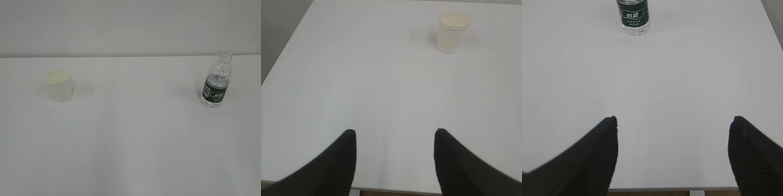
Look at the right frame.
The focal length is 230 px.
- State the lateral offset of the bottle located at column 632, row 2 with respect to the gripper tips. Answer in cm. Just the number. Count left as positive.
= 6.6
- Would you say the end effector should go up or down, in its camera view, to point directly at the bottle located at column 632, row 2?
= up
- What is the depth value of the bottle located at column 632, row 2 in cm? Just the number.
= 42.4
